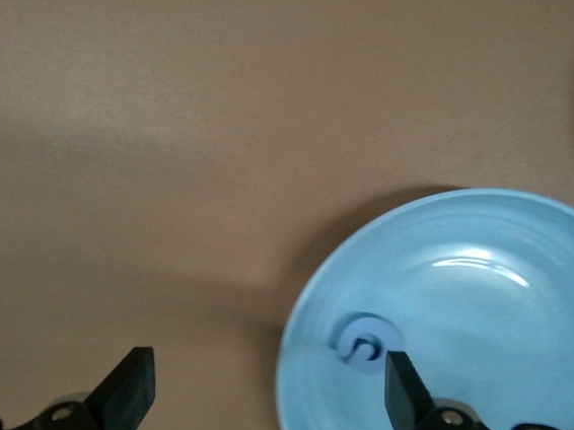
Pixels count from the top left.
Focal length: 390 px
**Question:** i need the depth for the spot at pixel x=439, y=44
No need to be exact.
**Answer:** 20 centimetres

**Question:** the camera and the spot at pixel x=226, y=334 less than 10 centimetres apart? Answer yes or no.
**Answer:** no

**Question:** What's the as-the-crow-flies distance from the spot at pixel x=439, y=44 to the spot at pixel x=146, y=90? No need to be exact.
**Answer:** 16 centimetres

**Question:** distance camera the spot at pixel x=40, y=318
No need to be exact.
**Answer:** 22 centimetres

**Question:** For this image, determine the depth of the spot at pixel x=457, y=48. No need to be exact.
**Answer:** 20 centimetres

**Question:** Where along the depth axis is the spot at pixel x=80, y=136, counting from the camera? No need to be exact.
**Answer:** 21 centimetres

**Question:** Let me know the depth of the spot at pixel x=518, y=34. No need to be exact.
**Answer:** 20 centimetres

